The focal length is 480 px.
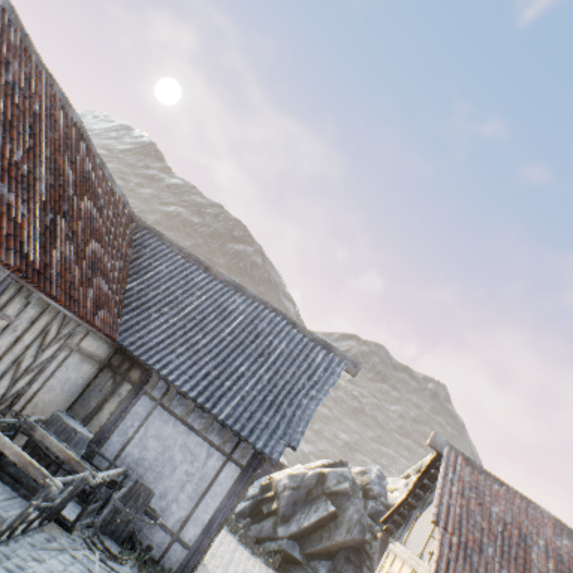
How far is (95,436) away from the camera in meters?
10.7

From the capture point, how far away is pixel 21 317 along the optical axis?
24.2 feet

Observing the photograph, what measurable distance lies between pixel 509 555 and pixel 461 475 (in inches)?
73.1

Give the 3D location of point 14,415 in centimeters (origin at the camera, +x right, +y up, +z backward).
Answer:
(-480, -222, -861)

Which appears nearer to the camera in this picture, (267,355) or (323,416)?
(267,355)

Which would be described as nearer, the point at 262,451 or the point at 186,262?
the point at 262,451

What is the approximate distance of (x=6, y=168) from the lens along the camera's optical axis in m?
6.40

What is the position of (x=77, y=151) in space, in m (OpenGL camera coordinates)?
(-4.26, 2.77, -9.51)

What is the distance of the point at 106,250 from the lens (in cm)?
1066

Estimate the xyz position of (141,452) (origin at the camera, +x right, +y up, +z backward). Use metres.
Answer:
(-3.14, -3.53, -10.64)

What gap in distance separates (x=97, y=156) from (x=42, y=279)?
4967mm

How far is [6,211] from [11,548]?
184 inches

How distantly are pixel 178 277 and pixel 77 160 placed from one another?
14.2 ft

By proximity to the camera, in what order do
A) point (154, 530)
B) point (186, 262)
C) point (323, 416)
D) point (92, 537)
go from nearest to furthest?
1. point (92, 537)
2. point (154, 530)
3. point (186, 262)
4. point (323, 416)

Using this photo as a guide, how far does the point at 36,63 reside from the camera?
8.12 m

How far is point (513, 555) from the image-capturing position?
11.2 meters

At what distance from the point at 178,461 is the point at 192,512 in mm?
1025

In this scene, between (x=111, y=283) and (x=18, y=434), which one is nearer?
(x=18, y=434)

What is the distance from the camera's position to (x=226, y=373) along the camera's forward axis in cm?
1099

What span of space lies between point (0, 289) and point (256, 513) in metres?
16.2

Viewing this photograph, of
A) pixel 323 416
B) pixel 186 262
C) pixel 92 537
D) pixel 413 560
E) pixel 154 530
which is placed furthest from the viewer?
pixel 323 416

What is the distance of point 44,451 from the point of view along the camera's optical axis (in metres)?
8.84

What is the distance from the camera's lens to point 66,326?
8597 mm
